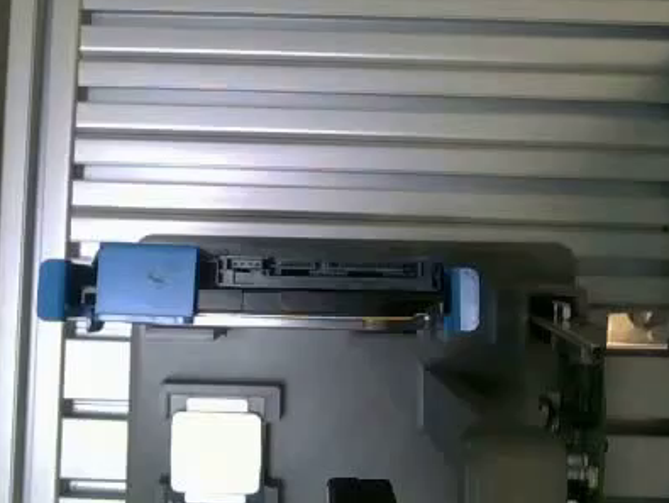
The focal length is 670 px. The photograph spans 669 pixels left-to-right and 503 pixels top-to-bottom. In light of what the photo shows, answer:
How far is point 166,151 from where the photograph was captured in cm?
33.4

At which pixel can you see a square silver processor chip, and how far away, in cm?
[217, 451], 30.4 cm

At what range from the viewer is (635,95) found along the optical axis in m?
0.34

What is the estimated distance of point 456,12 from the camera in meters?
0.34

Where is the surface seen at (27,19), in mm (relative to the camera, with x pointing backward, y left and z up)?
(-333, 158, 120)

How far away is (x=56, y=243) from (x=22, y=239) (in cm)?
1.7

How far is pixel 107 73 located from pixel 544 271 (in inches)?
9.47

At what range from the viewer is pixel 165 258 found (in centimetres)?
17.1

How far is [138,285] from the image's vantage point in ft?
0.56

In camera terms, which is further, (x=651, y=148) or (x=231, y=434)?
(x=651, y=148)

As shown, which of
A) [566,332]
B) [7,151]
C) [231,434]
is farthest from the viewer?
[7,151]

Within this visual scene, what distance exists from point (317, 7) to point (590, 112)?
5.78 inches

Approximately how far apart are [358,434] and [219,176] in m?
0.14

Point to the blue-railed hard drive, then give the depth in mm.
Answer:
[276, 290], 176 mm

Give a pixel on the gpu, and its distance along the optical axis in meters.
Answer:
[583, 414], 0.262 meters

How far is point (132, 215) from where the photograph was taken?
33.4 cm

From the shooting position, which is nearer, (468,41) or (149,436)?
(149,436)

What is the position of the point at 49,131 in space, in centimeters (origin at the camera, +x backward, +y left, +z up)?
(-33.4, 14.6, 6.2)

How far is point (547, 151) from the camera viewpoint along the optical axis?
1.102ft

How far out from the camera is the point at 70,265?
16.8 cm
